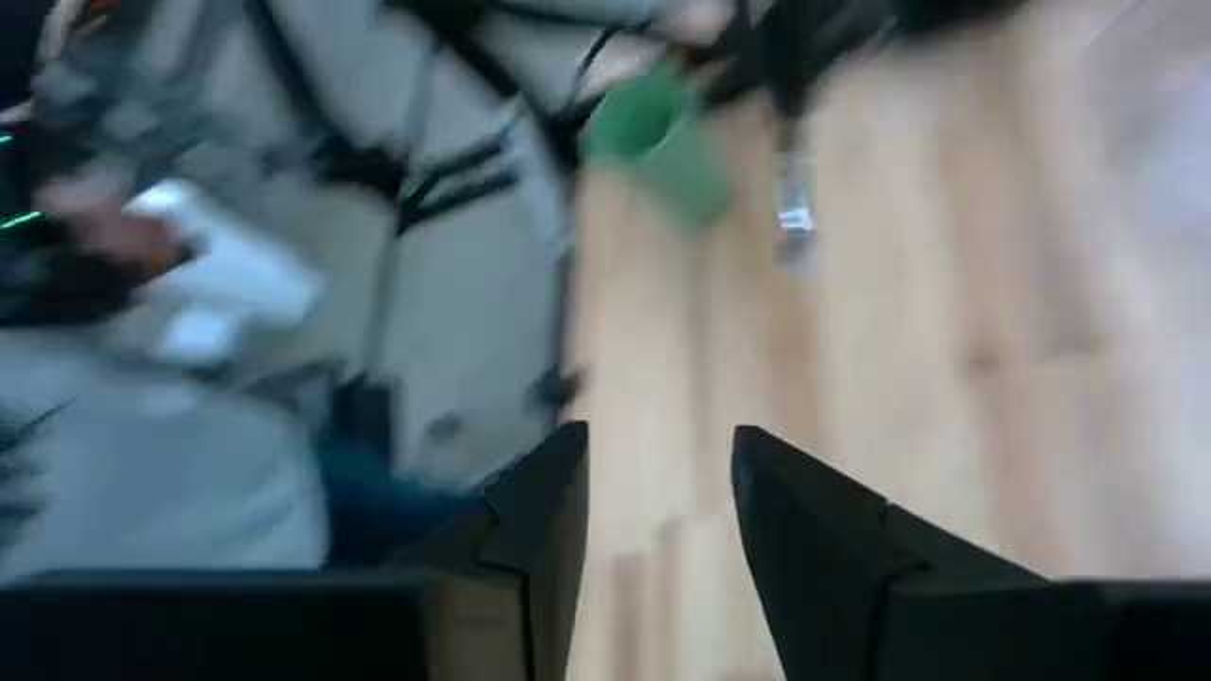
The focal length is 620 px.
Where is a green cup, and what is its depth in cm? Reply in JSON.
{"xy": [684, 154], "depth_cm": 46.6}
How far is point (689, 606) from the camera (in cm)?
44.2
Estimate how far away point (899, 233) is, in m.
0.449
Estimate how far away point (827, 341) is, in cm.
45.3
